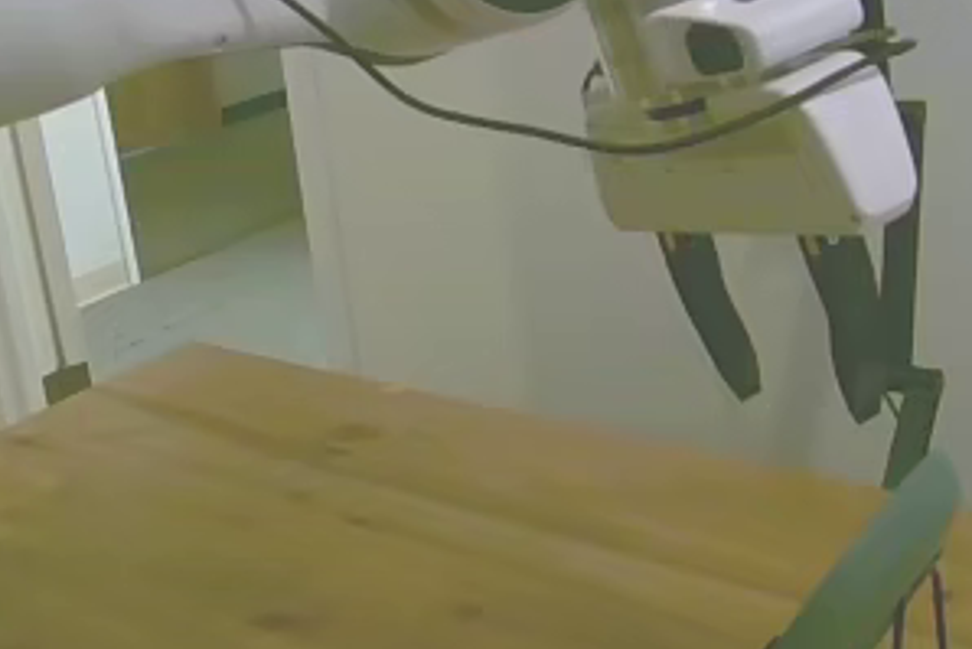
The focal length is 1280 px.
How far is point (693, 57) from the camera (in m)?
0.57
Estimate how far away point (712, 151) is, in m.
0.61
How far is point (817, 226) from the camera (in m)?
0.57
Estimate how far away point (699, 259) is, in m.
0.67
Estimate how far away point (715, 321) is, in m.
0.67
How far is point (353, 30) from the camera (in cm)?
62.6
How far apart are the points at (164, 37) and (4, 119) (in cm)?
11.7
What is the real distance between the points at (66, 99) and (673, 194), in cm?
31.7
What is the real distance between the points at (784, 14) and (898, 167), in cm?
8.0
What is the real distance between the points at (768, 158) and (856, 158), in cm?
4.9
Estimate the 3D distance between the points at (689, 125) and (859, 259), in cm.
10.0
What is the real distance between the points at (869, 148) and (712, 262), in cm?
15.0
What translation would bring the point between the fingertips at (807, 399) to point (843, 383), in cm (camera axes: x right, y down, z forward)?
0.1, -1.5, -4.7
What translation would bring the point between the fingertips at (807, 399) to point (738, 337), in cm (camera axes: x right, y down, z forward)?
-2.5, -2.7, 3.4
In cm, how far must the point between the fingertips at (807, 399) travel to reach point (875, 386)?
5.0
